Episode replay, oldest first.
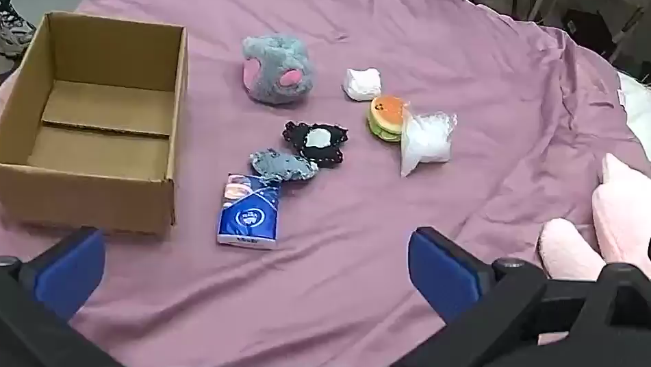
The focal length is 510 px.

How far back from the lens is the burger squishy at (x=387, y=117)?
55.3 cm or so.

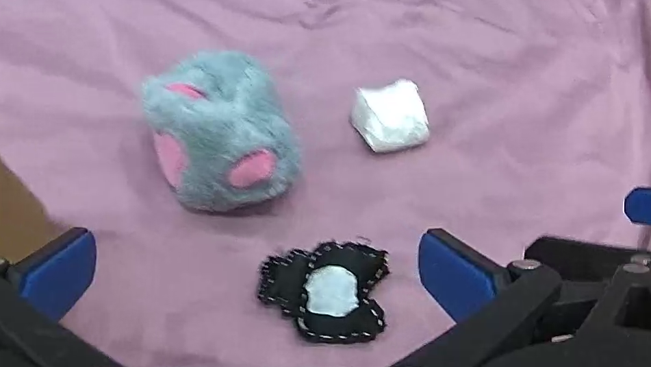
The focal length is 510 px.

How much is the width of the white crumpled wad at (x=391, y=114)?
Something like 4.7 cm.

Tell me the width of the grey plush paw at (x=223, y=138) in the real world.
Looks like 7.5 cm.

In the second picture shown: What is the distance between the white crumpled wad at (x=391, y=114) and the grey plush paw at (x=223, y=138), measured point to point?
Looks like 11.4 cm.

